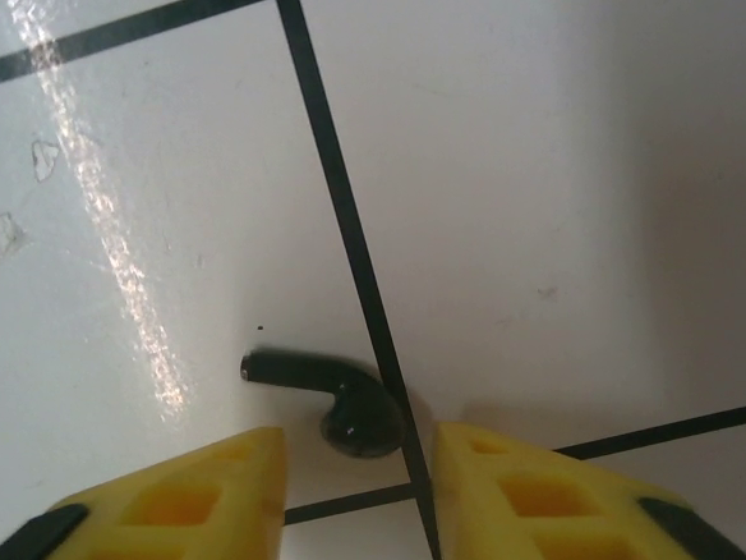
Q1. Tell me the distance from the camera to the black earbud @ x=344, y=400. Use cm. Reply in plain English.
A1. The estimated depth of the black earbud @ x=344, y=400 from the camera is 9.5 cm.

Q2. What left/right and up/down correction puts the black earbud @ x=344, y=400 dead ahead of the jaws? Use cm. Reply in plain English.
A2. Getting the TCP in line with the black earbud @ x=344, y=400 takes 0.2 cm left and 0.6 cm up.

